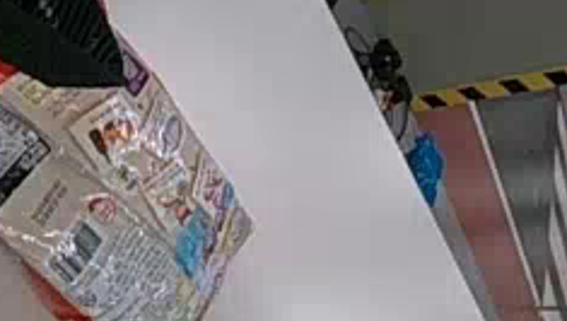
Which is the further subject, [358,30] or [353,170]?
[358,30]

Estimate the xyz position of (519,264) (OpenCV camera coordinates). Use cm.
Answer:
(184.9, 81.0, 394.8)

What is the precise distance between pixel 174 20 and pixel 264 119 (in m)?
0.111

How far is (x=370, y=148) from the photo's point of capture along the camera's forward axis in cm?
62.1

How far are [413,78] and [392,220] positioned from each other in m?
1.913

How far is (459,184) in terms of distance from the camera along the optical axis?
354.5cm

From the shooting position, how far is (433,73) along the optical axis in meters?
2.390

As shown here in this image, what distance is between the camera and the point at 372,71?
2232 mm

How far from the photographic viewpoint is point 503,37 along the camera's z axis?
215.2cm

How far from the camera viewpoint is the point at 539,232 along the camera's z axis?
502.7 centimetres

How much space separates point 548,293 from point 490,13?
4.039 meters

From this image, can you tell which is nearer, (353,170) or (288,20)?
(288,20)

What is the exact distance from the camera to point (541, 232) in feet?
16.716

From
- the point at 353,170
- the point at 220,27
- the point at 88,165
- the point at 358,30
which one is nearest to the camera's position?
the point at 88,165

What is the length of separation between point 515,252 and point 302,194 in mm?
3883

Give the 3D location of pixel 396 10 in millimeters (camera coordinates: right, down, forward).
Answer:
(487, -636, 2277)

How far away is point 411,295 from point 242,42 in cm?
41.7

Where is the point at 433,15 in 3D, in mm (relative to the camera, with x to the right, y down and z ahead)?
(628, -603, 2219)

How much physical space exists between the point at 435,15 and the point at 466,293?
1.606 meters

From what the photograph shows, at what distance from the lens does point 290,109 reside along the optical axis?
47.8 cm

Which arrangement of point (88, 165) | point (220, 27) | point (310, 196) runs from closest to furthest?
1. point (88, 165)
2. point (220, 27)
3. point (310, 196)

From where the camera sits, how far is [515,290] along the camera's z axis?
4180 mm
